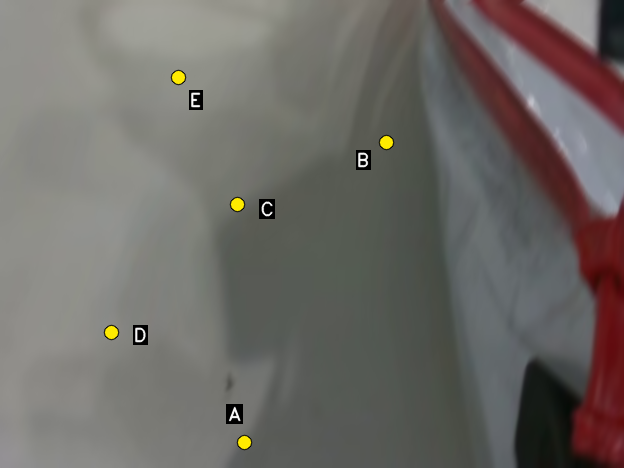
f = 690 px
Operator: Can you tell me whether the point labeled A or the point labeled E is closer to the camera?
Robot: The point labeled A
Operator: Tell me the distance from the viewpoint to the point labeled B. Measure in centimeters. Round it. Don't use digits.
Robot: Twenty-nine centimetres
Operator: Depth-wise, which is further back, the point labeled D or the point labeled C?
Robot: The point labeled C
